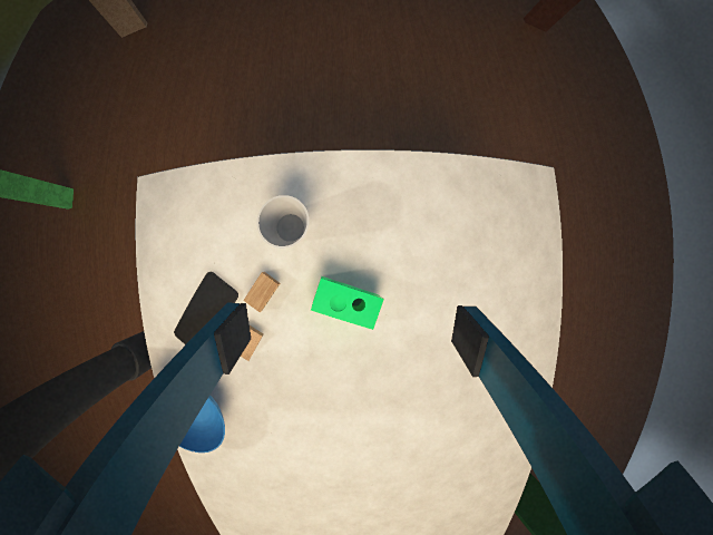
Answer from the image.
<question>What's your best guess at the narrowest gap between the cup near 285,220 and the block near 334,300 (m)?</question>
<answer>Approximately 0.067 m.</answer>
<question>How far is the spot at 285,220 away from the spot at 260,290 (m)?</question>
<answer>Approximately 0.131 m.</answer>
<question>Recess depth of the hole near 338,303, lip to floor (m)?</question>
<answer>Approximately 0.005 m.</answer>
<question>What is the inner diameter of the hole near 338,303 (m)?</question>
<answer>Approximately 0.027 m.</answer>
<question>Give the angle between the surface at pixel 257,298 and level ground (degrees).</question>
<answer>Approximately 0 degrees.</answer>
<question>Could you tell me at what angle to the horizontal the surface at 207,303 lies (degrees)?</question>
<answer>Approximately 0 degrees.</answer>
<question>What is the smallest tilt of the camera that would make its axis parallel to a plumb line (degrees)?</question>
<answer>Approximately 7 degrees.</answer>
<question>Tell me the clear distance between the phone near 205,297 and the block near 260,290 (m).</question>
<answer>Approximately 0.016 m.</answer>
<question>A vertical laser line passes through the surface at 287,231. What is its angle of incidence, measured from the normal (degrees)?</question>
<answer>Approximately 0 degrees.</answer>
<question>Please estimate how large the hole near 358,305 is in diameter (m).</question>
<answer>Approximately 0.022 m.</answer>
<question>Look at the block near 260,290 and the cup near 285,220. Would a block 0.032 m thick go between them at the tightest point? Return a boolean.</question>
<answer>True</answer>
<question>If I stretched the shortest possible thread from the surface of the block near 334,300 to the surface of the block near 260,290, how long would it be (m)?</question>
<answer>Approximately 0.065 m.</answer>
